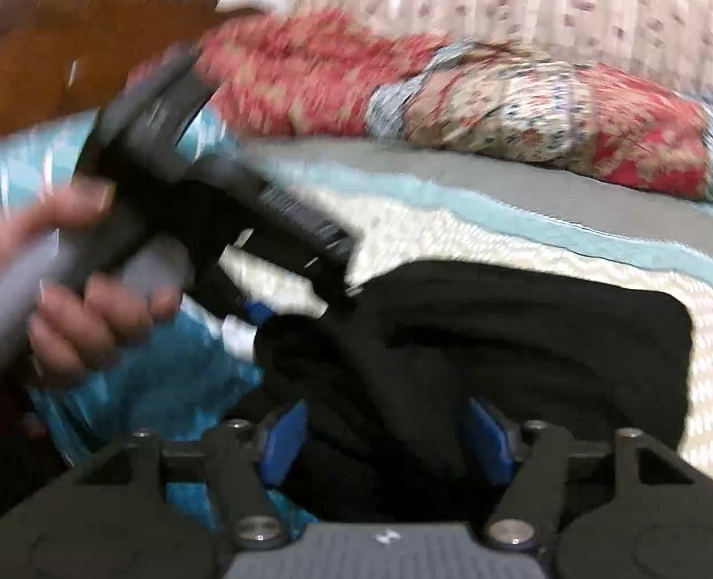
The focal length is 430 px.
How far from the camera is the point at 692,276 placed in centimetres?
40.3

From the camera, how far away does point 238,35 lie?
109.7 cm

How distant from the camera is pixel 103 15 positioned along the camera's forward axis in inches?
29.88

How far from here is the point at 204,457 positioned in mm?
81

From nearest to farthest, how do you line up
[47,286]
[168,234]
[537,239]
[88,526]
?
1. [88,526]
2. [47,286]
3. [168,234]
4. [537,239]

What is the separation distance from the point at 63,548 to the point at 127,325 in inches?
5.04

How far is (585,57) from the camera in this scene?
3.335 feet

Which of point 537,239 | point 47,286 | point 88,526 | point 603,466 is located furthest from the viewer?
point 537,239

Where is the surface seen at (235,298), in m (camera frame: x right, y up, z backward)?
(-0.059, -0.004, -0.202)

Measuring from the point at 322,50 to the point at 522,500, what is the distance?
1.274 metres

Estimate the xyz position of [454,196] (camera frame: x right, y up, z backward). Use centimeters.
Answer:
(15.0, 14.5, -64.3)

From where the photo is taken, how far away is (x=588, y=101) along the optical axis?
647mm

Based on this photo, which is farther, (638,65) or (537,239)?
(638,65)

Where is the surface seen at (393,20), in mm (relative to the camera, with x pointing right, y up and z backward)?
(109, 918, -1255)

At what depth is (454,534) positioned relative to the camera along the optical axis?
0.054m

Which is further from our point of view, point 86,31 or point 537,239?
point 86,31

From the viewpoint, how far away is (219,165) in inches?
5.80

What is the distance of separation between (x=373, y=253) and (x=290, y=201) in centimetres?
34.7

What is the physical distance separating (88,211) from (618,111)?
77.7cm

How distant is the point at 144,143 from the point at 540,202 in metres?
0.604

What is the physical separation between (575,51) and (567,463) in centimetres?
135.6

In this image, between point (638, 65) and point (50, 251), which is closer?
point (50, 251)

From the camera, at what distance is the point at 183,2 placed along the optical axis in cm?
95.0
